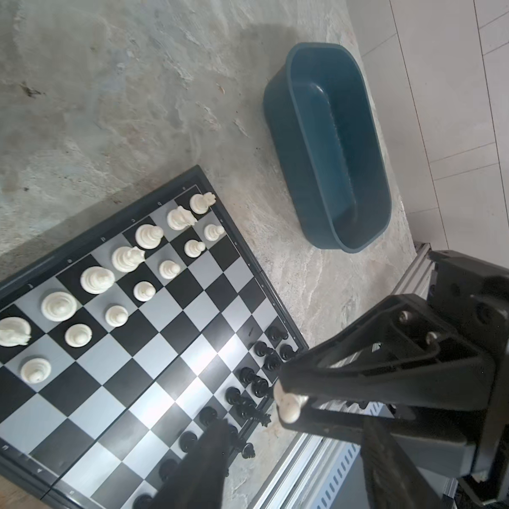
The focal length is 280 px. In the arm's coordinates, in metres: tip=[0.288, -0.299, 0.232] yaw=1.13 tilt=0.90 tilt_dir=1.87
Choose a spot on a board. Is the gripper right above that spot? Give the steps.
Board: pixel (79, 435)
Spot straight below the gripper: (128, 354)
Offset right in the picture ≈ -0.031 m
Offset up in the picture ≈ -0.053 m
Picture right, in the arm's axes = (cos(yaw), sin(yaw)) = (cos(1.13), sin(1.13)) = (0.427, 0.904)
Picture up, in the arm's axes = (-sin(yaw), cos(yaw)) = (-0.904, 0.427)
Move = offset right × picture right + offset up × picture up = -0.031 × (0.427, 0.904) + (-0.053) × (-0.904, 0.427) = (0.035, -0.051) m
New position = tip + move = (0.288, -0.299) + (0.035, -0.051) = (0.323, -0.350) m
Distance to move = √(0.035² + (-0.051)²) = 0.062 m
Lined up (within 0.02 m)? 0.062 ≥ 0.02, so no
